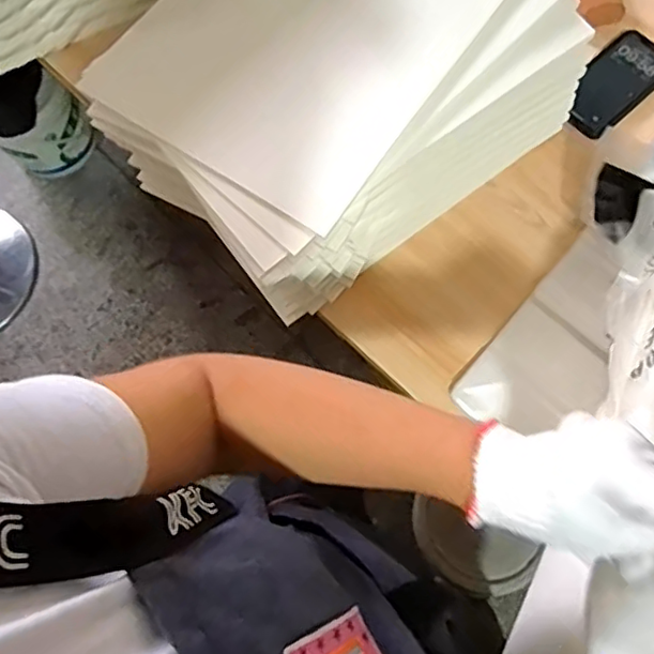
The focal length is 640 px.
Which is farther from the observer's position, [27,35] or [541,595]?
[27,35]

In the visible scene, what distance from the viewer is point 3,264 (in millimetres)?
1690

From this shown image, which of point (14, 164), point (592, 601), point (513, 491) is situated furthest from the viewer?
point (14, 164)

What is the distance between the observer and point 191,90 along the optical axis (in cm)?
57.5

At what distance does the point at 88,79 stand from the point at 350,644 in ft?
1.659

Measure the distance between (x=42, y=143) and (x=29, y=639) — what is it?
5.460 ft

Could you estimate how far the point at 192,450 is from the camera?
411 mm

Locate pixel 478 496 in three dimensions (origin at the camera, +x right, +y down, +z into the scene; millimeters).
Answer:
(86, 95, 357)

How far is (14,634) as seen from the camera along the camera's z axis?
218mm

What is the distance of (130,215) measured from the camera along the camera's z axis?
5.707ft

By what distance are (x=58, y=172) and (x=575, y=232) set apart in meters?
1.519

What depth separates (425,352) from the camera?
0.651 metres

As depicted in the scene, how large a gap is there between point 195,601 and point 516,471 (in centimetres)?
17.9

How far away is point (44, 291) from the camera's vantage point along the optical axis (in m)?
1.642

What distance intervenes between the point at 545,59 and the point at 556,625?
0.468 meters

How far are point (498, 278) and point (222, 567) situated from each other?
0.454 meters

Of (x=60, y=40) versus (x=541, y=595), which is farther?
(x=60, y=40)

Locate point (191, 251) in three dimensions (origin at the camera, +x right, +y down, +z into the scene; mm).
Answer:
(-343, -198, 1675)

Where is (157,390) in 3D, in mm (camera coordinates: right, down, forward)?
(-99, 37, 394)

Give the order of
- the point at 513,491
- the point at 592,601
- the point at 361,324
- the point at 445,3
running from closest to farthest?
1. the point at 513,491
2. the point at 592,601
3. the point at 445,3
4. the point at 361,324

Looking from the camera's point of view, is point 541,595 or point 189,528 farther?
point 541,595

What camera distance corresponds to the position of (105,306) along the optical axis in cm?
163.7

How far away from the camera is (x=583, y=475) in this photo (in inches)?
12.74
